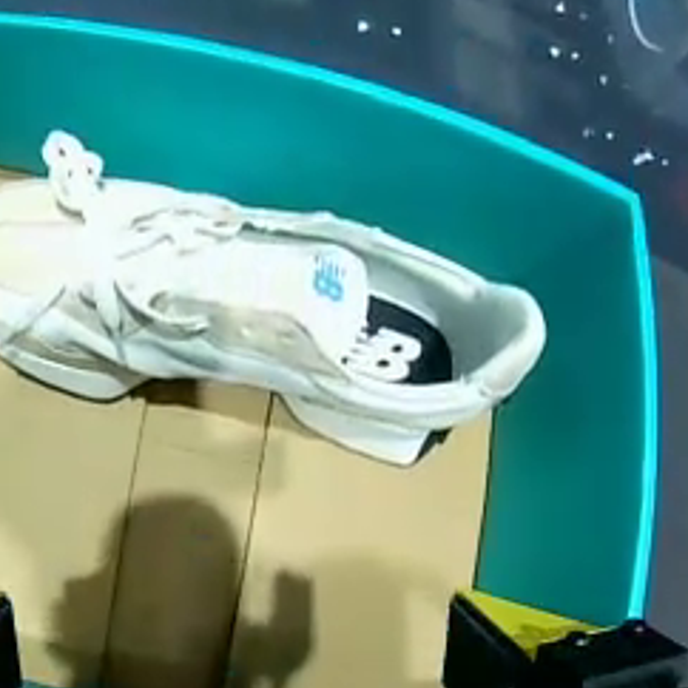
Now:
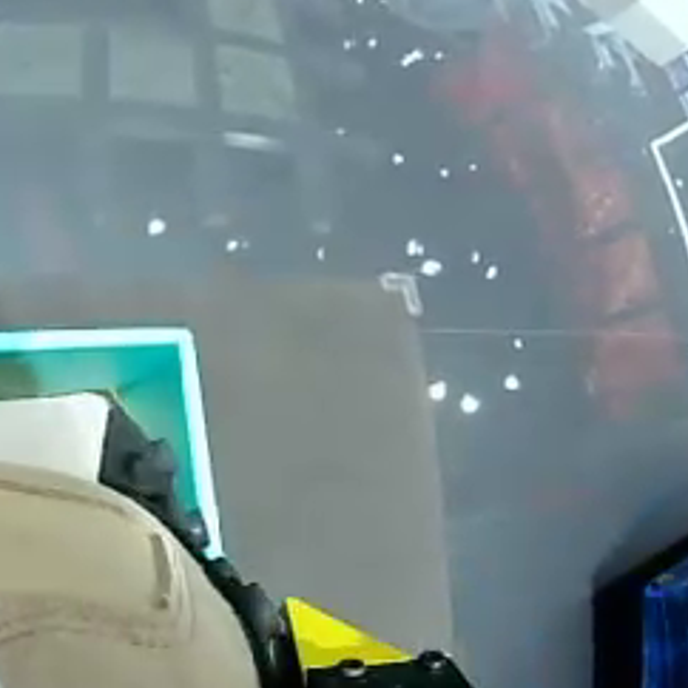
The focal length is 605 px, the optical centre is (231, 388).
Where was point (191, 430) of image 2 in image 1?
[642, 278]
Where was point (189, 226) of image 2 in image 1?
hidden
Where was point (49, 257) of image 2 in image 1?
hidden
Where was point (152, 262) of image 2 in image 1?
hidden
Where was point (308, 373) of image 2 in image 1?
hidden
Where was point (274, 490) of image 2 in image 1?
hidden
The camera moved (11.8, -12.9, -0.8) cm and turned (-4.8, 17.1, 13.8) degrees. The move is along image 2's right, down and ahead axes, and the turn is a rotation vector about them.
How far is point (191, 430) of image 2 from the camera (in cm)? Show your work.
Match in image 1: (642, 278)
Lens distortion: too large to triangulate
Depth ≈ 28.2 cm
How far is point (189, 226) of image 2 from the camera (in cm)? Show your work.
Match in image 1: hidden, so can't triangulate
Depth ≈ 48.4 cm
